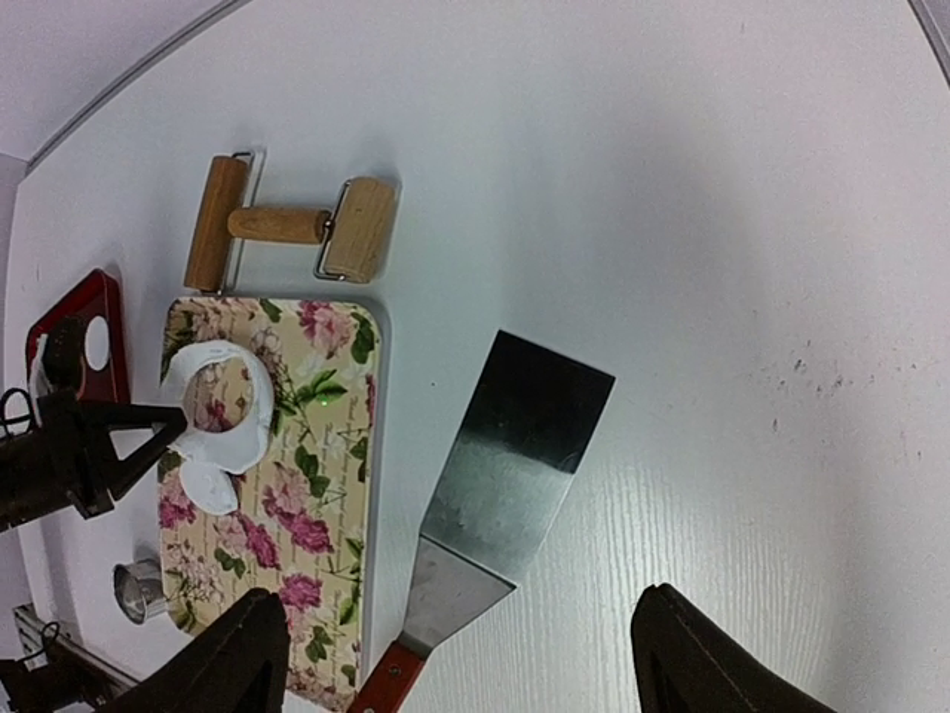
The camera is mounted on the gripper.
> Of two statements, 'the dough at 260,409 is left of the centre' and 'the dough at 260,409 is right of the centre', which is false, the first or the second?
the second
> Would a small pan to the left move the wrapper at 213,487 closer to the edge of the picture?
no
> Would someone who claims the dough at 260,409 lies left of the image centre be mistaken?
no
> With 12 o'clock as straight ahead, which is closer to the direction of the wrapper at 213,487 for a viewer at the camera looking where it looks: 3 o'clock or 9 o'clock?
9 o'clock
